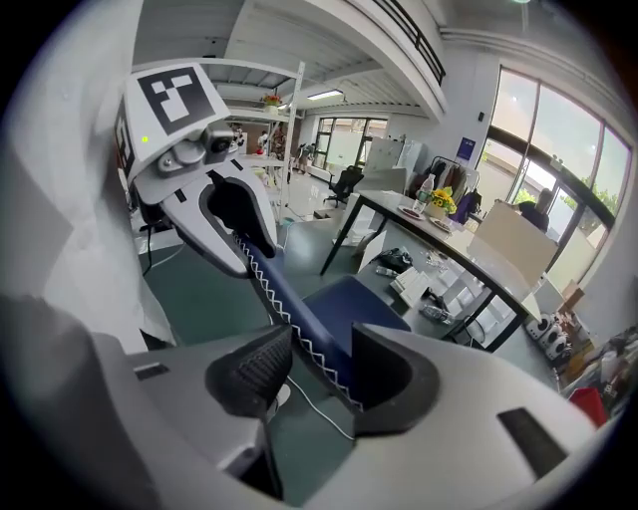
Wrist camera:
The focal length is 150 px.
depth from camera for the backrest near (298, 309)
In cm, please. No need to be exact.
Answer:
11 cm
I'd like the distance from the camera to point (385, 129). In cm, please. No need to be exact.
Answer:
324 cm
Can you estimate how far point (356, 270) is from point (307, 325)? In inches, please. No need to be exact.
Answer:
54 in
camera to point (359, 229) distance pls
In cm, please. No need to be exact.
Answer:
171 cm
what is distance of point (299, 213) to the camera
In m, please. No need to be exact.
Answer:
2.84 m
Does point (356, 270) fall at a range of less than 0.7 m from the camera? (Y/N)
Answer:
N
